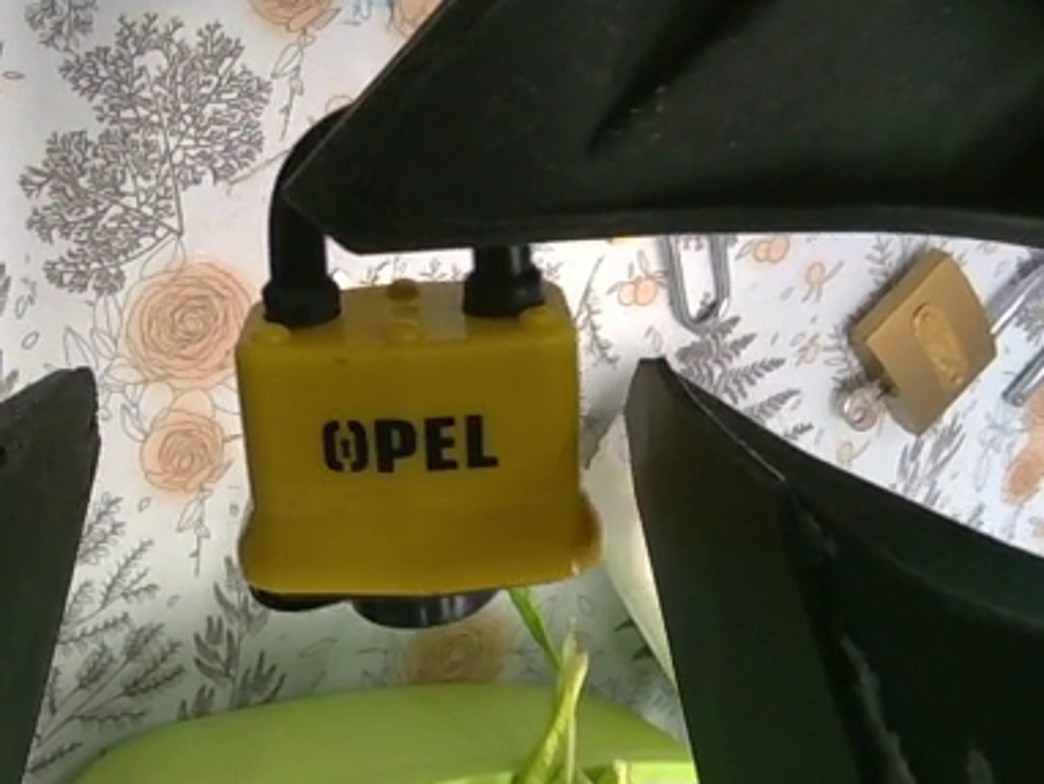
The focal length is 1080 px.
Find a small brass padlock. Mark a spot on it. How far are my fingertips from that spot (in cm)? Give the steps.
Where the fingertips would meet: at (362, 390), depth ~ 14.9 cm
Small brass padlock: at (927, 337), depth ~ 42.5 cm
Ahead = object depth - fingertip depth = 42.5 - 14.9 = 27.6 cm
Right of the fingertips ~ 22.2 cm
Down from the fingertips ~ 1.5 cm
Distance = sqrt(ahead**2 + right**2 + down**2) = sqrt(27.6**2 + 22.2**2 + 1.5**2) = 35.5 cm
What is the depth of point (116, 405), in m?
0.320
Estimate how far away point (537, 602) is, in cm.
40.5
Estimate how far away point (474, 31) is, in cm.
11.8
